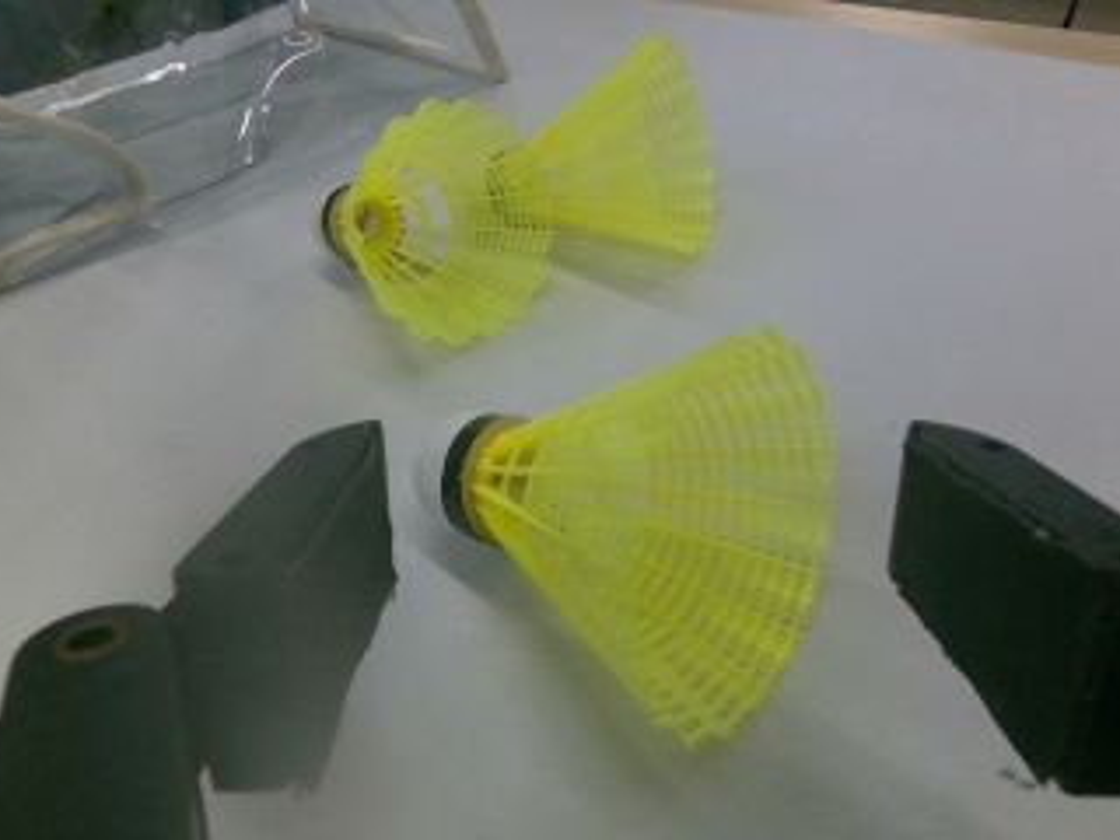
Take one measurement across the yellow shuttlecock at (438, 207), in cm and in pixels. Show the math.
Physical size ≈ 5.8 cm
Opposite edges: (380, 149), (526, 295)
Apparent size = √((526 − 380)² + (295 − 149)²) = 206 px
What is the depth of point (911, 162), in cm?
26.4
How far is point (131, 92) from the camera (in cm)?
42.3
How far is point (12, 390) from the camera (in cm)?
22.9
